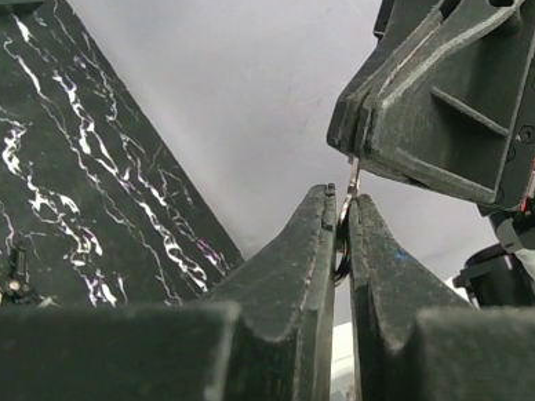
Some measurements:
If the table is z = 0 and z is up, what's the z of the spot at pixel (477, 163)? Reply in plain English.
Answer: It's 47.0cm up.
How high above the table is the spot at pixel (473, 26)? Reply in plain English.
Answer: Its height is 49.2cm.
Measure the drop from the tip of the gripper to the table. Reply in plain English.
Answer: I'd estimate 44.6cm.
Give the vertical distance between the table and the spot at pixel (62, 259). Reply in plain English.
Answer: Its height is 0.0cm.
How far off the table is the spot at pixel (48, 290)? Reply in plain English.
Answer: Its height is 0.0cm.
